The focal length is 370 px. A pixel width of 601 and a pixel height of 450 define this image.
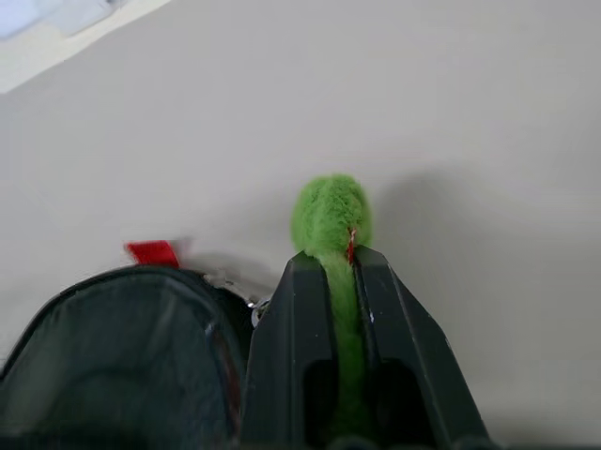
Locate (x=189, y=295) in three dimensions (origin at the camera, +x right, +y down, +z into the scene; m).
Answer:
(-0.040, 0.027, 0.139)

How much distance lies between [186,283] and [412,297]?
98mm

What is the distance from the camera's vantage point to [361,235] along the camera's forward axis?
3.65 inches

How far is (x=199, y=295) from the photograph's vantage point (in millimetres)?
136

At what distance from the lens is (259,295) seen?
0.447 ft

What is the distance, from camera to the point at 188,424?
0.117 metres

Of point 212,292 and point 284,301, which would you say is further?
point 212,292

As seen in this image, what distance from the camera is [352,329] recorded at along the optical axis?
0.225 ft

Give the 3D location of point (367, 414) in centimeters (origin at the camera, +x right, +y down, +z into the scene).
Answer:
(1.2, 3.3, 6.3)

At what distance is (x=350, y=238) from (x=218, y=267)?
8.0 centimetres

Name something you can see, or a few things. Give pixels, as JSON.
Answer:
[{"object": "green ring", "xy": [330, 214]}]

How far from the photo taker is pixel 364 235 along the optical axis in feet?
0.310

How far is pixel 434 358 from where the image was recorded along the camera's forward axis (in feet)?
0.198

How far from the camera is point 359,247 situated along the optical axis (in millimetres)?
89

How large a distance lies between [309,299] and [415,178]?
81 mm

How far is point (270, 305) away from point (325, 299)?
0.011 metres
